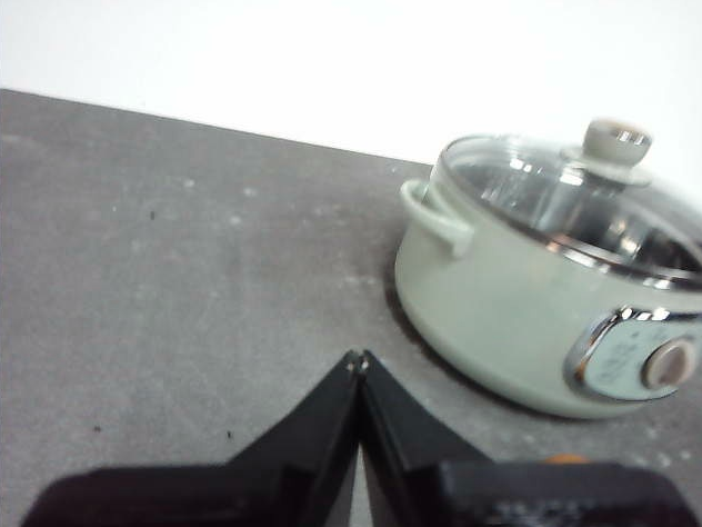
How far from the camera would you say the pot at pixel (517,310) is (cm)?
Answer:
Roughly 33.2 cm
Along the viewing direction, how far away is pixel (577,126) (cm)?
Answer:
Roughly 86.2 cm
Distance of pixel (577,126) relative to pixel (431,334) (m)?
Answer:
Roughly 0.643 m
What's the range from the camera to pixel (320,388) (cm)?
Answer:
Roughly 10.7 cm
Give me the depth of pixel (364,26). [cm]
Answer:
Roughly 69.8 cm
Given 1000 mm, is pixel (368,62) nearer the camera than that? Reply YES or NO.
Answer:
YES
